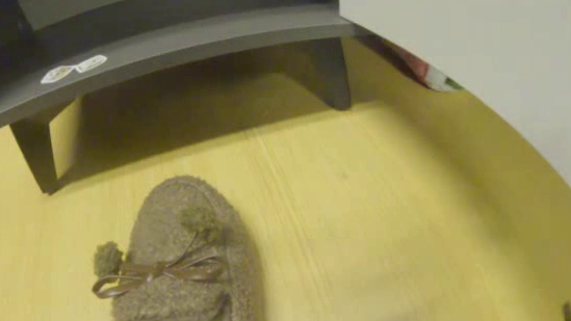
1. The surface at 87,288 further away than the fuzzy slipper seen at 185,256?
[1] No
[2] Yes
[2] Yes
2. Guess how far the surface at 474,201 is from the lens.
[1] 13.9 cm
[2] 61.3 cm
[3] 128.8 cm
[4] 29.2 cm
[4] 29.2 cm
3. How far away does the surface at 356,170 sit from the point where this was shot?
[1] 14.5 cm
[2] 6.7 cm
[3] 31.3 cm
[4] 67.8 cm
[3] 31.3 cm
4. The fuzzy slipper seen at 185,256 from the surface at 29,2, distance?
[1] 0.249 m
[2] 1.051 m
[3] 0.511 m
[3] 0.511 m
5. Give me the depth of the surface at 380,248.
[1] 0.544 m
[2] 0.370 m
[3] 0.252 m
[3] 0.252 m
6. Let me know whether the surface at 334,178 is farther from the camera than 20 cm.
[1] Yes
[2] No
[1] Yes
